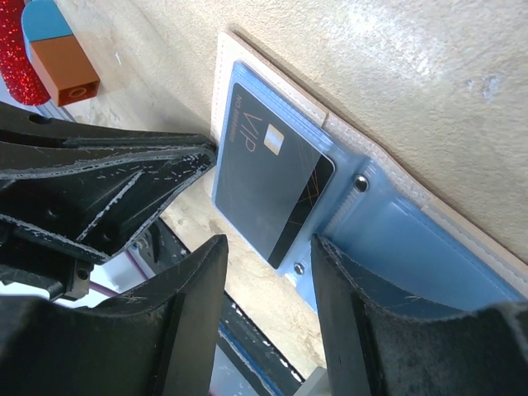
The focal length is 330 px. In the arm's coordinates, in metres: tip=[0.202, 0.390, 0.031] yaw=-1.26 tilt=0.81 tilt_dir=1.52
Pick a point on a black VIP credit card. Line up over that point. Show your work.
Black VIP credit card: pixel (274, 176)
Going straight down, the gripper lands at: (282, 232)
Offset right in the image ≈ -0.003 m
Offset up in the image ≈ 0.029 m
Image right, in the arm's axes = (cos(yaw), sin(yaw)) = (cos(-1.26), sin(-1.26)) = (0.306, -0.952)
Image up, in the arm's axes = (-sin(yaw), cos(yaw)) = (0.952, 0.306)
Move = offset right × image right + offset up × image up = -0.003 × (0.306, -0.952) + 0.029 × (0.952, 0.306) = (0.027, 0.012) m
New position = tip + move = (0.202, 0.390) + (0.027, 0.012) = (0.229, 0.402) m
Distance to move = √(0.027² + 0.012²) = 0.030 m
Already lined up (within 0.02 m)? 0.030 ≥ 0.02, so no
